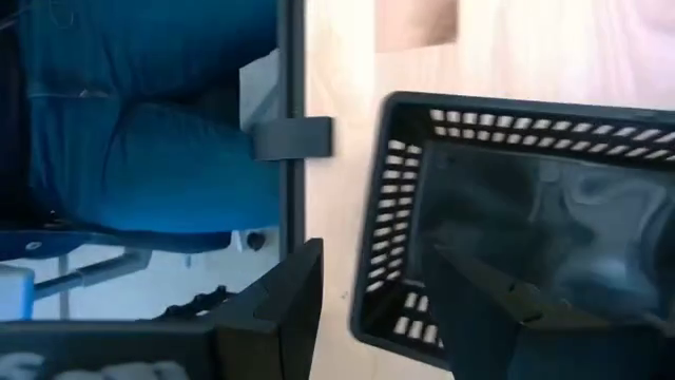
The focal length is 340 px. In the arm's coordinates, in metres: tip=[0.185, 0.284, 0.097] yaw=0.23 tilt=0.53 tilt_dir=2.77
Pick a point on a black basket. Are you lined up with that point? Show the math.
Black basket: pixel (603, 135)
Spot straight below the gripper: (433, 213)
Error right in the picture: about 0.073 m
Error up in the picture: about 0.039 m
Picture right, in the arm's axes = (cos(yaw), sin(yaw)) = (cos(0.23), sin(0.23)) = (0.974, 0.228)
Picture up, in the arm's axes = (-sin(yaw), cos(yaw)) = (-0.228, 0.974)
Move = error right * picture right + error up * picture up = 0.073 * (0.974, 0.228) + 0.039 * (-0.228, 0.974) = (0.062, 0.055) m
New position = tip + move = (0.185, 0.284) + (0.062, 0.055) = (0.247, 0.339) m
Length of the move = sqrt(0.062^2 + 0.055^2) = 0.083 m
Lined up (within 0.02 m)? 0.083 >= 0.02, so no
